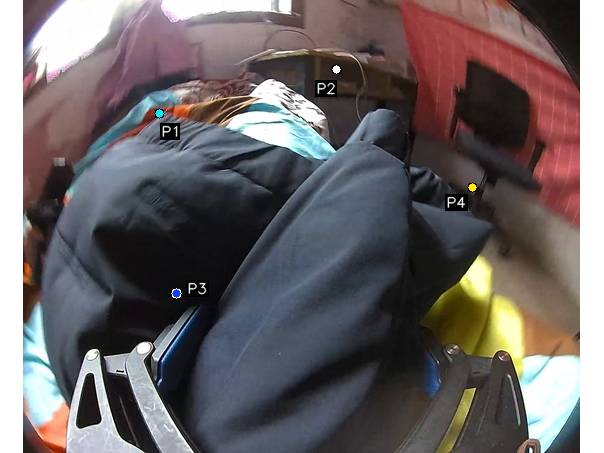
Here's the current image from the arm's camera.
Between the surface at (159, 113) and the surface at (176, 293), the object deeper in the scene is the surface at (159, 113).
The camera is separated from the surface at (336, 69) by 56.0 centimeters.
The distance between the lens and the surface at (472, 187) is 104.3 centimeters.
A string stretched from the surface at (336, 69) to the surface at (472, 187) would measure 116.2 centimeters.
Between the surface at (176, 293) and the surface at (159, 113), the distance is 49.9 centimeters.
